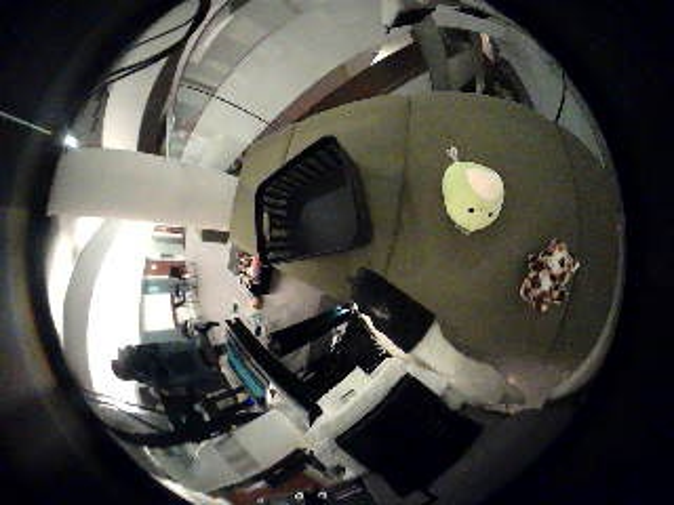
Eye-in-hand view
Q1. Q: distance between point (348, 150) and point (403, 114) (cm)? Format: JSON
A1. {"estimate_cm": 22.5}

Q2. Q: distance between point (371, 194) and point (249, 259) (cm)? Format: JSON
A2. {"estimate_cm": 139.8}

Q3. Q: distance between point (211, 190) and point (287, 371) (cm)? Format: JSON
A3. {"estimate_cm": 150.3}

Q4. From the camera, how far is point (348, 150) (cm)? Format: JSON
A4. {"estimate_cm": 49.6}

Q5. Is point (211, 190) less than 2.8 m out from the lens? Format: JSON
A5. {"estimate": true}

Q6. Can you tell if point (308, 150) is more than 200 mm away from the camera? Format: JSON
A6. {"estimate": true}

